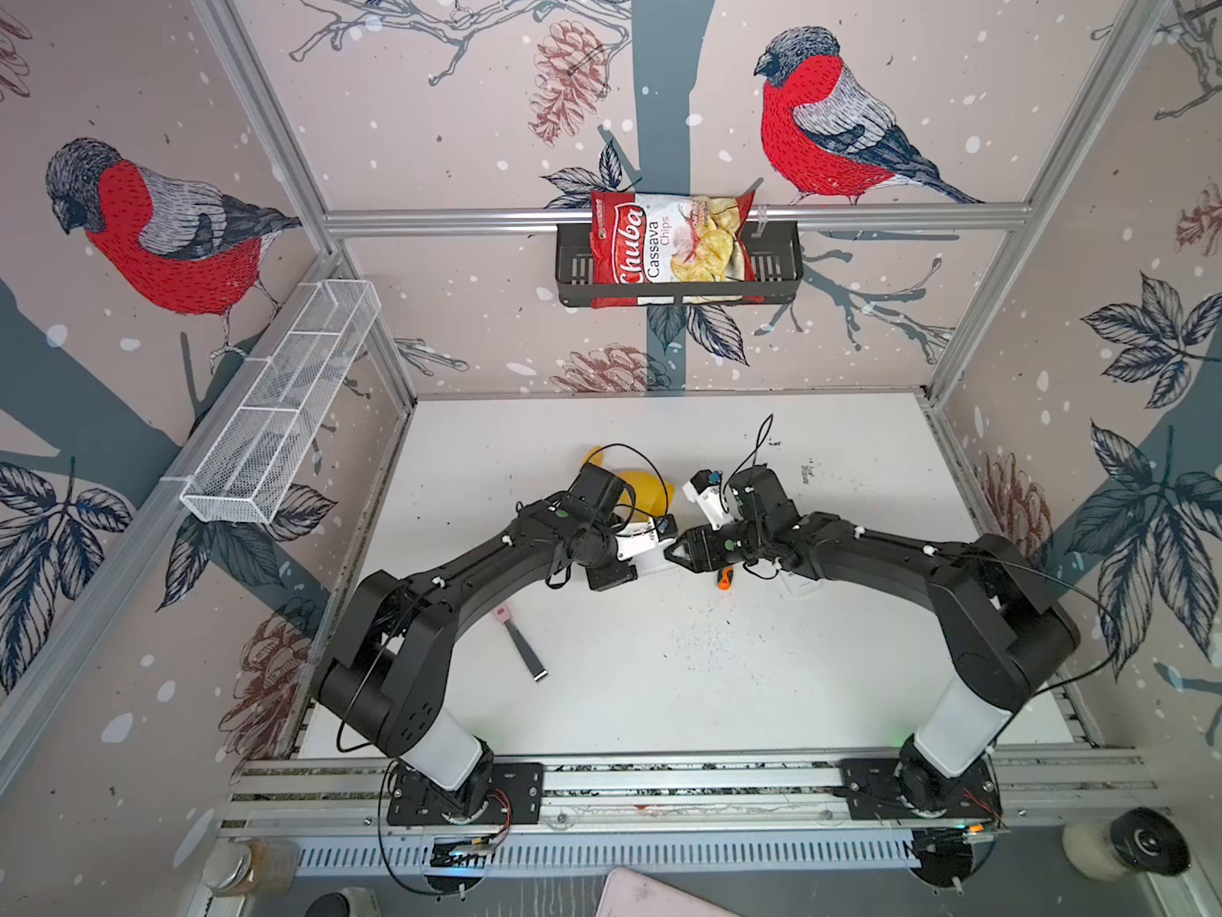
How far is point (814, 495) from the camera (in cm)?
107.3
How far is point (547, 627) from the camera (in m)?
0.90
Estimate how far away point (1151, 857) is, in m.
0.61
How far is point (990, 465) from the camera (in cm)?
109.2
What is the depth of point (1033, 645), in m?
0.48
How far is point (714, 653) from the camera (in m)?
0.87
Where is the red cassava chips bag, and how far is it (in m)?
(644, 246), 0.884 m
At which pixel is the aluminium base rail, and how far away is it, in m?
(1117, 783), 0.763 m
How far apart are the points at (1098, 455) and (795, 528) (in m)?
0.50
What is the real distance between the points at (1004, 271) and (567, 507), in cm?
90.7
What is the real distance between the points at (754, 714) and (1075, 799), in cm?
43.1
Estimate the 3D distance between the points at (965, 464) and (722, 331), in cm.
58.5
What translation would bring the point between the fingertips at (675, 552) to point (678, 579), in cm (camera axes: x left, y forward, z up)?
-0.8, 5.3, -5.8
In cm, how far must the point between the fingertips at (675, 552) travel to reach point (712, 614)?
12.3
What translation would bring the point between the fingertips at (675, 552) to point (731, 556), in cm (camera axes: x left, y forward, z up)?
-7.5, -9.8, 1.3
